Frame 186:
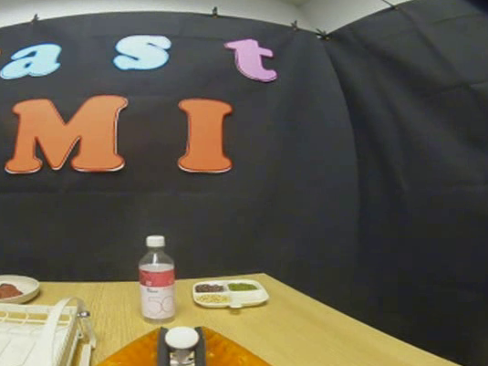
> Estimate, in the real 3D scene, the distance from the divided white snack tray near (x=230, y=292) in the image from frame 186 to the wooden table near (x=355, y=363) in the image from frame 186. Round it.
roughly 34 cm
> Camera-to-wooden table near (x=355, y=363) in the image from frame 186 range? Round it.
Roughly 31 cm from the viewpoint.
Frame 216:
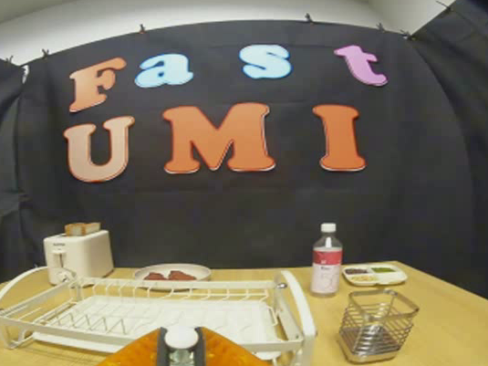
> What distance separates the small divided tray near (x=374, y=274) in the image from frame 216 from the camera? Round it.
About 69 cm.
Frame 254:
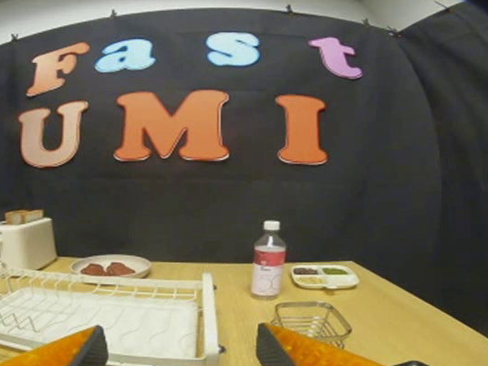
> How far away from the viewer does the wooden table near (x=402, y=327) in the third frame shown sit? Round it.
The depth is 41 cm.
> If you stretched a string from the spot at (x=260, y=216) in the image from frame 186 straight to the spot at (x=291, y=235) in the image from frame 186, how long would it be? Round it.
They're about 13 cm apart.
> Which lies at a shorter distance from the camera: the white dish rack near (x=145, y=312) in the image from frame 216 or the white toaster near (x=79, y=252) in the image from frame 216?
The white dish rack is closer.
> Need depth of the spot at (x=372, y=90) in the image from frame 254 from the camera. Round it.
Looks like 95 cm.
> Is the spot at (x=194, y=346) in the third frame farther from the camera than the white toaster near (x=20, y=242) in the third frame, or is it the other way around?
That's the white toaster near (x=20, y=242) in the third frame.
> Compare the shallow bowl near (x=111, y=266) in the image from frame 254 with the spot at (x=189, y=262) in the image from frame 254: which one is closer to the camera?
The shallow bowl near (x=111, y=266) in the image from frame 254, by the look of it.
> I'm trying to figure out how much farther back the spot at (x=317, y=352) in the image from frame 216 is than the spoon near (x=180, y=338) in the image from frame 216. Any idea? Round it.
Around 23 cm deeper.
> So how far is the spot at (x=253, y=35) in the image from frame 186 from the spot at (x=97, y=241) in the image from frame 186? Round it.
About 96 cm apart.
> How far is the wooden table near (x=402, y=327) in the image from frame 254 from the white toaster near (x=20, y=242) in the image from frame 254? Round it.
Looks like 82 cm.
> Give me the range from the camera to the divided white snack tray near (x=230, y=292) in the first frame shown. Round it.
60 cm or so.
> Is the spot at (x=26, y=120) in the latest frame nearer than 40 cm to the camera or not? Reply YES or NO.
NO.
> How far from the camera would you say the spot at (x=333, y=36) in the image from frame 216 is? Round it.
Depth: 101 cm.
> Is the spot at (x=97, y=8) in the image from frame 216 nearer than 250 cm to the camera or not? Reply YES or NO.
YES.
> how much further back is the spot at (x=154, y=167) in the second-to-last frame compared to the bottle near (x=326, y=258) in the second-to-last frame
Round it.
Estimated 38 cm.
